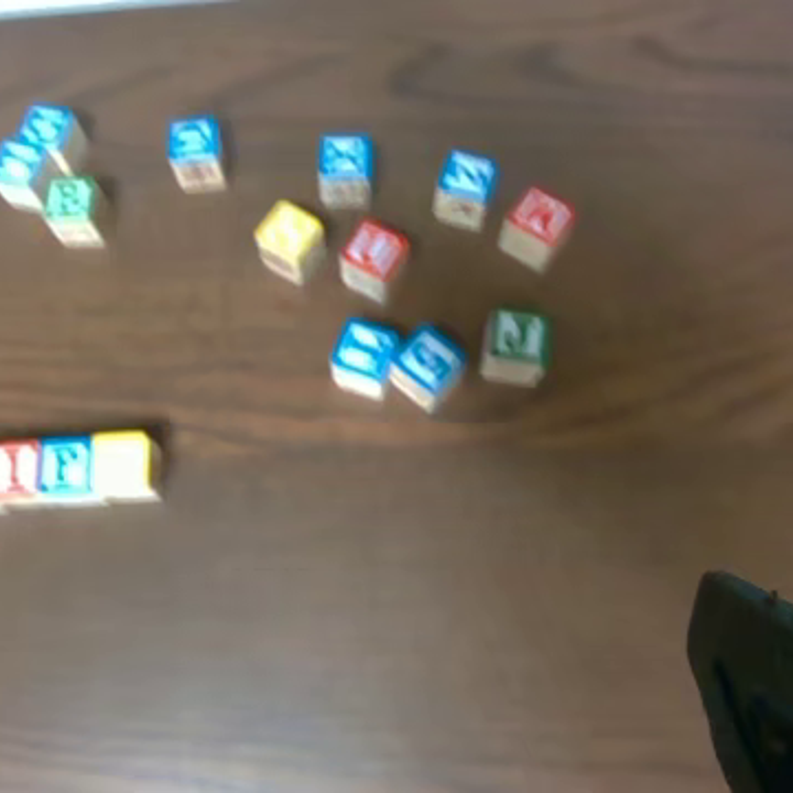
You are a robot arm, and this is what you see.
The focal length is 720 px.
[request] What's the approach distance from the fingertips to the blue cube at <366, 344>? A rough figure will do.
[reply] The blue cube at <366, 344>: 12 inches.
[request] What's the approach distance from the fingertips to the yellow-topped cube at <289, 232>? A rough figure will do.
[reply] The yellow-topped cube at <289, 232>: 14 inches.
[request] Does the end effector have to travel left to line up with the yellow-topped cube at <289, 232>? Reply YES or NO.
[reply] YES
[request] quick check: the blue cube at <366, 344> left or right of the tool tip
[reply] Right, I think.
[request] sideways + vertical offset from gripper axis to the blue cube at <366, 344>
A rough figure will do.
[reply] The gripper should go 1 inch to the right and 3 inches down.
